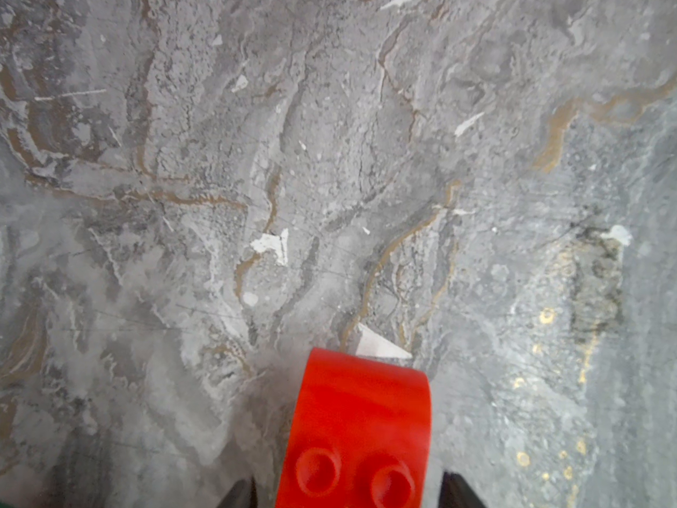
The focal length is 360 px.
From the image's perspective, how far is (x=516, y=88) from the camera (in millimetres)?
139

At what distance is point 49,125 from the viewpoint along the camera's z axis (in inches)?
5.44

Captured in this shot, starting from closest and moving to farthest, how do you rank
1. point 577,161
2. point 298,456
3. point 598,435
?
point 298,456 < point 598,435 < point 577,161

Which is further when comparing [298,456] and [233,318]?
[233,318]

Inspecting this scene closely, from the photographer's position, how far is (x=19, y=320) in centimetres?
12.2

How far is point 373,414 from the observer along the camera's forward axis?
0.08 meters

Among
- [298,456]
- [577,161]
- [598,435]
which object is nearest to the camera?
[298,456]

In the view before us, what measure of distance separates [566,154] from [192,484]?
16.6cm

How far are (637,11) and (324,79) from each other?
126 millimetres

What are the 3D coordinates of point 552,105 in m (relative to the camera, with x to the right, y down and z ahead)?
(0.080, -0.051, 0.138)

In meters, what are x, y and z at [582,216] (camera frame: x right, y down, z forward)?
(0.087, -0.012, 0.128)

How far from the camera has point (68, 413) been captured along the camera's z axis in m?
0.12

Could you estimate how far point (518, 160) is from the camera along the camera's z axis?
0.435 ft

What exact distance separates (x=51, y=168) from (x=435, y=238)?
0.14 m

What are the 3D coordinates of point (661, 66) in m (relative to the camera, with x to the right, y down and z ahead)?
(0.124, -0.066, 0.141)

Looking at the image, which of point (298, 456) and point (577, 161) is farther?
point (577, 161)

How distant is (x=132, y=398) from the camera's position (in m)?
0.12

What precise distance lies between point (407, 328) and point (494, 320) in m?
0.03

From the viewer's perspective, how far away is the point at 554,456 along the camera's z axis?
10.9cm

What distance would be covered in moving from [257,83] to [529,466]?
6.14 inches

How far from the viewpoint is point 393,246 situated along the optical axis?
12.6cm

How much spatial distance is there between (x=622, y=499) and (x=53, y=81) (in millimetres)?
238
